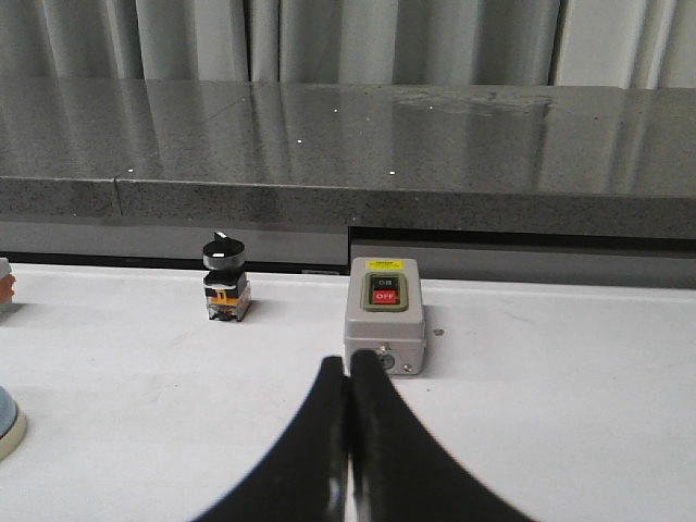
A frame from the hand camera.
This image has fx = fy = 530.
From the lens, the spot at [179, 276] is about 53.1 cm away.
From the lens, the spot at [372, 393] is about 9.3 cm away.
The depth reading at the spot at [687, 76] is 100.5 cm.
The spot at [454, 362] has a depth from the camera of 41.2 cm.
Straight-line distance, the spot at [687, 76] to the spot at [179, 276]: 99.4 cm.
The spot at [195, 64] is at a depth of 109.9 cm.
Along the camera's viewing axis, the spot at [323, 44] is 109.2 cm out.
